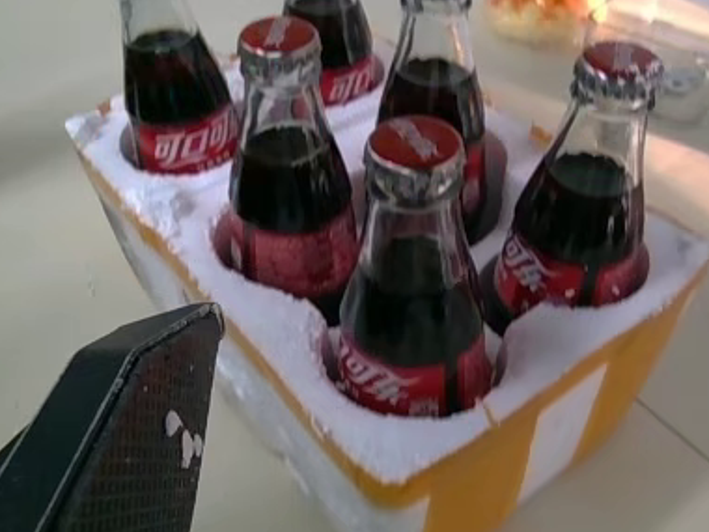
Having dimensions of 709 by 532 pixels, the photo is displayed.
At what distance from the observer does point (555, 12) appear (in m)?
0.578

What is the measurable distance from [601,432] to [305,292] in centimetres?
14.0

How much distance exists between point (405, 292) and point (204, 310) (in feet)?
0.412

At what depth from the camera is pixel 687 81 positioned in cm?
51.6

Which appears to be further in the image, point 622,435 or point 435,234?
point 622,435

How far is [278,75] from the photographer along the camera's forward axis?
0.784 ft

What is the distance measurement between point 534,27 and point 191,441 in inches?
21.96

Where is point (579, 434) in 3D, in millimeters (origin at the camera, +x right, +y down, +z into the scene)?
(89, 66, 287)

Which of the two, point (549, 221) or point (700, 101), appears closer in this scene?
point (549, 221)

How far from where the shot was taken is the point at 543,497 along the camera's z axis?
0.304 meters

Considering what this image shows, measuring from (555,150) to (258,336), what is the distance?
12.0 centimetres

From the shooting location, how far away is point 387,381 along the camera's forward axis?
229 mm

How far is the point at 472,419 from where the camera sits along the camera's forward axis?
22.4 cm

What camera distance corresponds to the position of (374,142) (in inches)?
7.93

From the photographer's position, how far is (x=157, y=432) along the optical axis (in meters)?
0.078

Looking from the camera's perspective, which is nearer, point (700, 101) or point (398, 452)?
point (398, 452)

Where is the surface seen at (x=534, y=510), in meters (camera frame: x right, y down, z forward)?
(0.075, 0.101, 0.299)

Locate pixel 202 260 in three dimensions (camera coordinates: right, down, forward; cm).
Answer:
(-5.8, -0.2, 28.3)

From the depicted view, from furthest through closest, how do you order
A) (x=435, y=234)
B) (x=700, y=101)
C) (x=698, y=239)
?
(x=700, y=101) > (x=698, y=239) > (x=435, y=234)

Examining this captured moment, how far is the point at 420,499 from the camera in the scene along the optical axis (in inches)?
8.81

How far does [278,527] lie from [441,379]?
115mm

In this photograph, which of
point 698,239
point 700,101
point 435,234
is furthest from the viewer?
point 700,101

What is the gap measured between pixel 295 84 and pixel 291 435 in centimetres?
12.2
